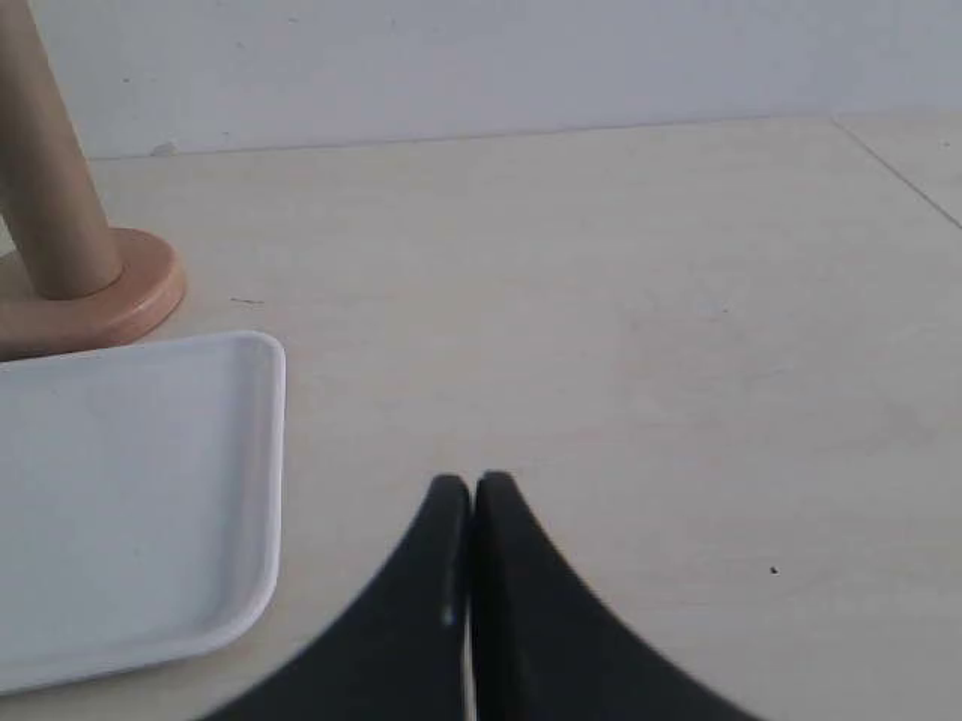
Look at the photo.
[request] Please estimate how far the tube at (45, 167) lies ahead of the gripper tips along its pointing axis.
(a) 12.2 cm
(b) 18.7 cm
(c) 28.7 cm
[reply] c
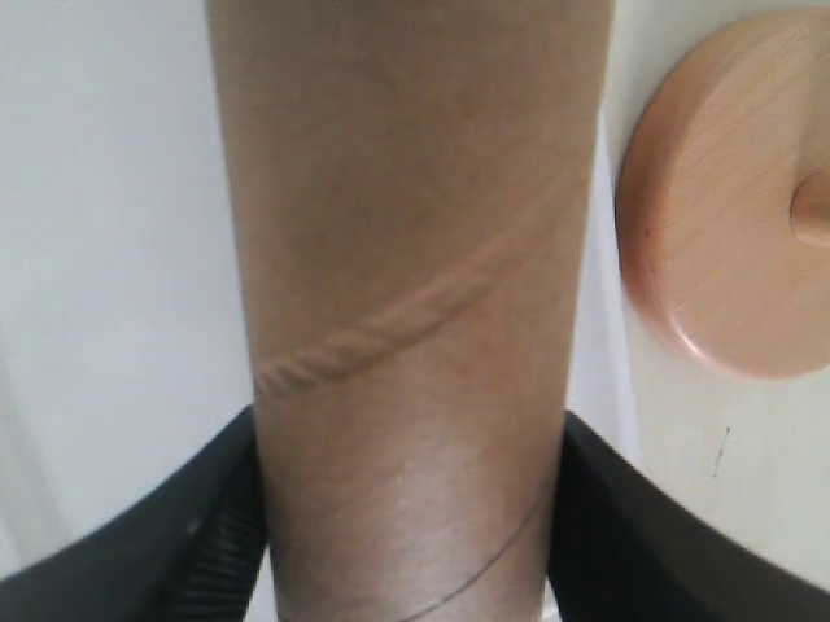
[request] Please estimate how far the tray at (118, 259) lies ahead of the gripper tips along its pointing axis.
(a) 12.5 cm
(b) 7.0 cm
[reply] b
